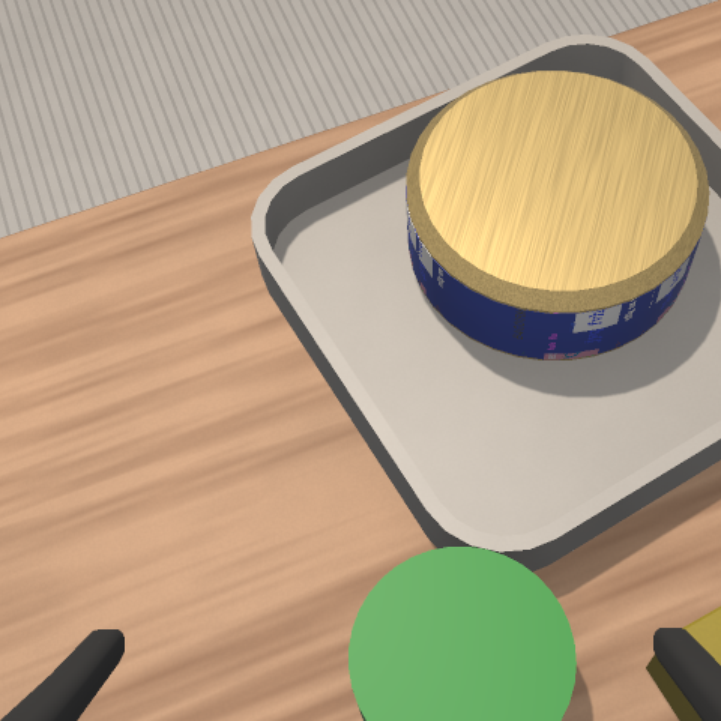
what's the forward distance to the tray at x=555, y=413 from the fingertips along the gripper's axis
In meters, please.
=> Something like 0.16 m.
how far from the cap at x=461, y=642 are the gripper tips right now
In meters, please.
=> I estimate 0.12 m.
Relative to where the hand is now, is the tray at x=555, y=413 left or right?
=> Going by the photo, right.
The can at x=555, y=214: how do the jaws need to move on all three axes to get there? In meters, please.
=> 0.05 m to the right, 0.07 m up and 0.16 m forward, gripper frame.
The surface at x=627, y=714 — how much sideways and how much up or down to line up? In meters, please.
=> Just 0.06 m to the right and 0.06 m down.
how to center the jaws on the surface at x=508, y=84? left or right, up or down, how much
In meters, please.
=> Move 0.04 m to the right and 0.11 m up.
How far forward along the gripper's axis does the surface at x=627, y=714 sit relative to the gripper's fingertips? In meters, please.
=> 0.12 m ahead.
